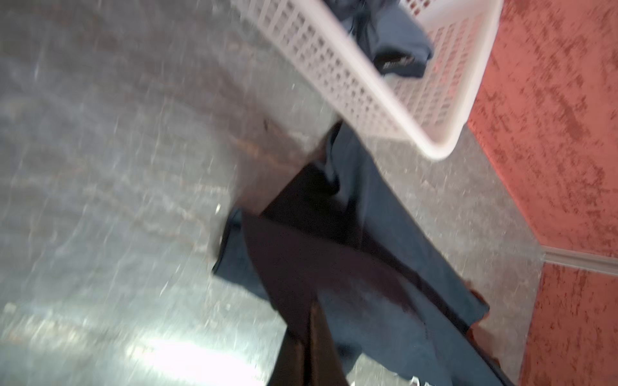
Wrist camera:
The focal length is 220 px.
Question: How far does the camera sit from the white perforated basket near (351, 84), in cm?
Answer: 19.7 cm

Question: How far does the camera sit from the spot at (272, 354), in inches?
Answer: 9.5 in

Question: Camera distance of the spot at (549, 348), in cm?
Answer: 61.0 cm

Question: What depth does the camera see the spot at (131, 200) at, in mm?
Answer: 179 mm

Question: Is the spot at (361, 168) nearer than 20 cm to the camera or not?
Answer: no

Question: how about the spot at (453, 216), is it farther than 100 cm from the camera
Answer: no

